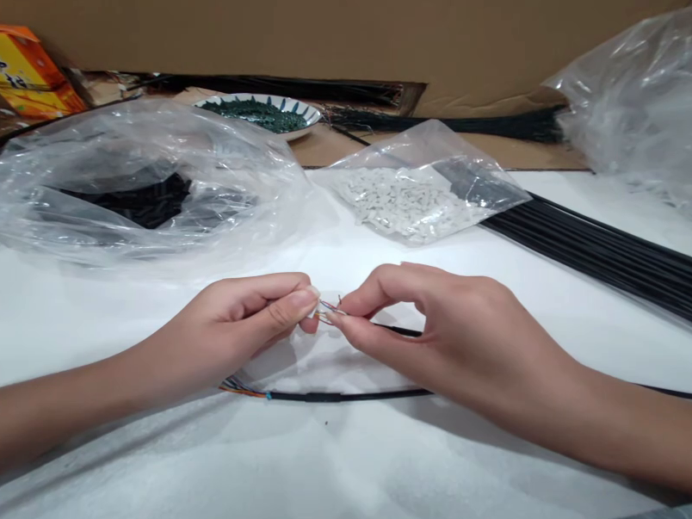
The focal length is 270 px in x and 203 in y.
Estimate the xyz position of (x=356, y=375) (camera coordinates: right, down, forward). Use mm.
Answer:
(6, 99, 170)

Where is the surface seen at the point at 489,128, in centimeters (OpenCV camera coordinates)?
(23.1, -28.1, 45.8)

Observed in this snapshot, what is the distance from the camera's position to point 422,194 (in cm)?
28.8

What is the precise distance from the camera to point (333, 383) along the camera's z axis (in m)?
0.165

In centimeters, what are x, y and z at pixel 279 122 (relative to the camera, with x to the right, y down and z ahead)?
(-9.7, -26.3, 40.1)

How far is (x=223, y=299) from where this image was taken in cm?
12.8

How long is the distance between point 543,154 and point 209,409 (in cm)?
57.2

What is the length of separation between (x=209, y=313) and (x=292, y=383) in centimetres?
8.5

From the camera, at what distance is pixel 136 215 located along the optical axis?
24.3 cm

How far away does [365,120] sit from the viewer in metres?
0.419

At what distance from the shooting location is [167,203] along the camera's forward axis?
26.1 centimetres

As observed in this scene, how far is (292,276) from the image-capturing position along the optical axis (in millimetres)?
148

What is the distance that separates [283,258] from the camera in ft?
0.772

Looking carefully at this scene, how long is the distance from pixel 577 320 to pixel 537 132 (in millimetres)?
415

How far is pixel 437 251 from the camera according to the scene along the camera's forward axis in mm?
261

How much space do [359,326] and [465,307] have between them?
53 millimetres
